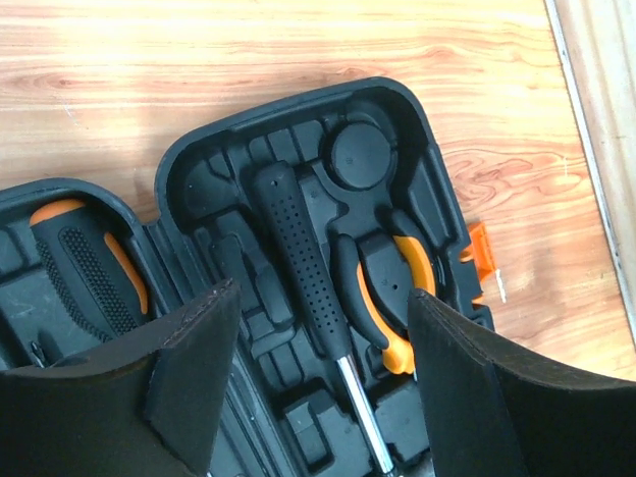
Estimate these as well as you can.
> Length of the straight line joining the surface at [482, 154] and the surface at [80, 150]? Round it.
24 cm
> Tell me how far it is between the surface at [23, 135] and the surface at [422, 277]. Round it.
21 cm
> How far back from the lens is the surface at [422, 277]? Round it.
23 cm
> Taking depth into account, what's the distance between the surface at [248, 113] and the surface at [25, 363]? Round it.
14 cm
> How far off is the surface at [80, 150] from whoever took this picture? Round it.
19 cm
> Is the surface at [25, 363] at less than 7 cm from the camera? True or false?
false
